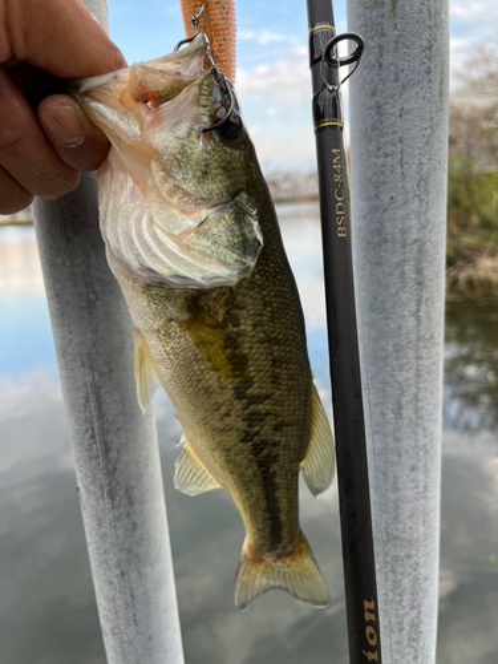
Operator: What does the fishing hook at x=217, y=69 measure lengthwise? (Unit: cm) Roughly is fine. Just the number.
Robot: 5
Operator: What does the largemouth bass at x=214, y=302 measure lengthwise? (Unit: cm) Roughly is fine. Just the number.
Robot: 25
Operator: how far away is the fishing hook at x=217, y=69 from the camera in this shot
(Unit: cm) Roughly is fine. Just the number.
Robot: 25
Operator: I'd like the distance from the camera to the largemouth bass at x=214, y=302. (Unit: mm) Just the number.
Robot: 268
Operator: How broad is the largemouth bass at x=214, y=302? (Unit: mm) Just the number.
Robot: 75
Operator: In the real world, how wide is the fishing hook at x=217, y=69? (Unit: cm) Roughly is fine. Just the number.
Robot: 2
